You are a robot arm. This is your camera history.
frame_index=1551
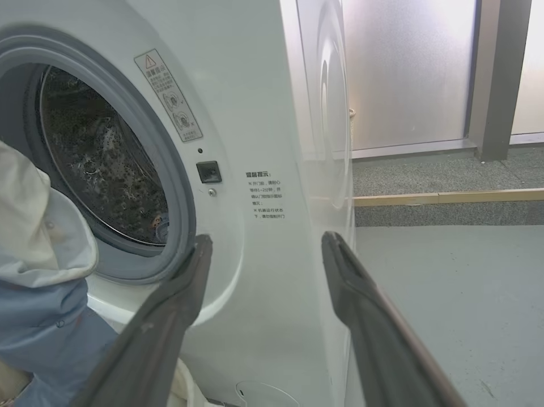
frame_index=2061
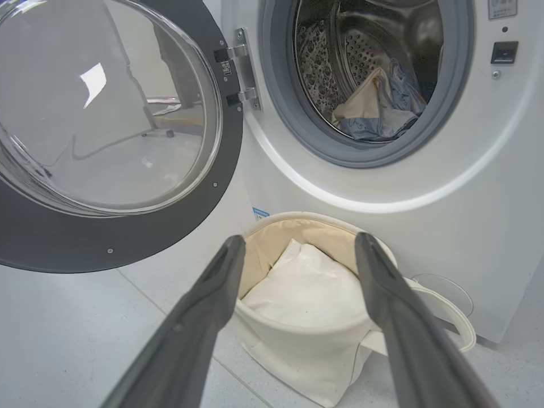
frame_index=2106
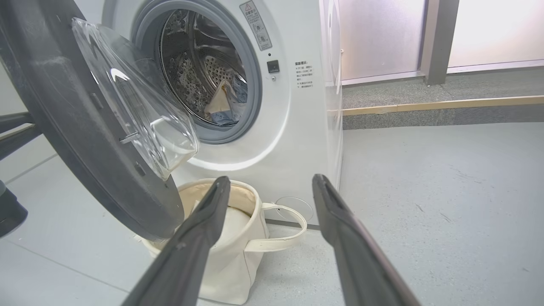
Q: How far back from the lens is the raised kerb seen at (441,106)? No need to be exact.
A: 92 cm
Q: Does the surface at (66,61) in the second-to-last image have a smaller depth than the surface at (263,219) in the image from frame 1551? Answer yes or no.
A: no
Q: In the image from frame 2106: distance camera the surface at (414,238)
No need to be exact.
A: 54 cm
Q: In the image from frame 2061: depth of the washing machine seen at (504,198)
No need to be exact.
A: 31 cm
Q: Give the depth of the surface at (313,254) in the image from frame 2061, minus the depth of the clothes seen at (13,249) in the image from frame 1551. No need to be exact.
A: 37 cm
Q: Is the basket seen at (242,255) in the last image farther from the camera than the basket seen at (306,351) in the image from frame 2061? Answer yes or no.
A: yes
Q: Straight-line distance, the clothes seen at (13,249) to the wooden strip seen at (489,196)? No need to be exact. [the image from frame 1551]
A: 106 cm
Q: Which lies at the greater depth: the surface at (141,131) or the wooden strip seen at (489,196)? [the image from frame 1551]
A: the wooden strip seen at (489,196)
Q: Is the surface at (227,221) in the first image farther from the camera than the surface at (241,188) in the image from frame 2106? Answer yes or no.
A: no
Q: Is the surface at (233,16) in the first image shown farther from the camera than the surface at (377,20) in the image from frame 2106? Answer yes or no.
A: no
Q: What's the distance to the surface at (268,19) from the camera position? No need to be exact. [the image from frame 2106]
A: 35 cm
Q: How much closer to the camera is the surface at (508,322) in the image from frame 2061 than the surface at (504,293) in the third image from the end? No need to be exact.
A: 25 cm
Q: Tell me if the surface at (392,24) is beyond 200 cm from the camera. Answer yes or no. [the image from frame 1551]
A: no
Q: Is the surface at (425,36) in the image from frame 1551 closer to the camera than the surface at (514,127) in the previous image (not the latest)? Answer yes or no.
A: no
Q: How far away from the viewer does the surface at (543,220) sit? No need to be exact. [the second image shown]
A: 29 cm
